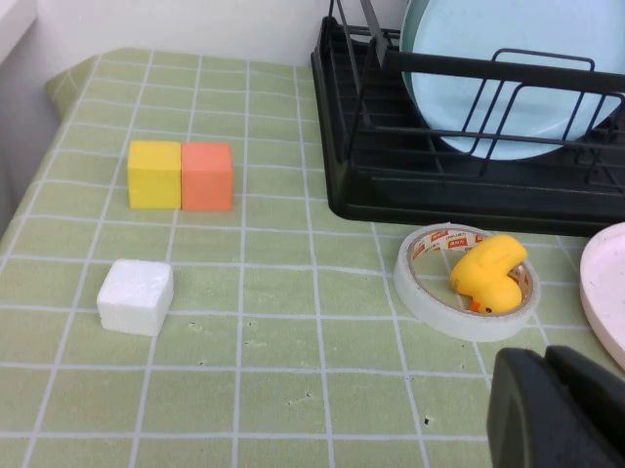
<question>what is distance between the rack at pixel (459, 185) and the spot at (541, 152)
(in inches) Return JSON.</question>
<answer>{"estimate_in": 3.7}</answer>
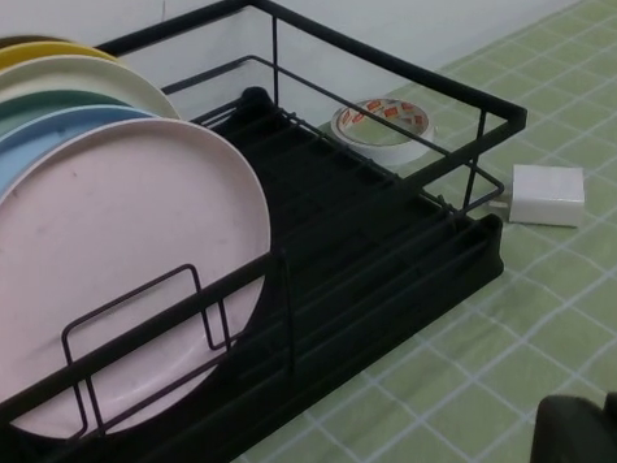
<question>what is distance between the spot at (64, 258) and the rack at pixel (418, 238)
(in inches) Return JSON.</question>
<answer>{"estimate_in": 9.6}</answer>
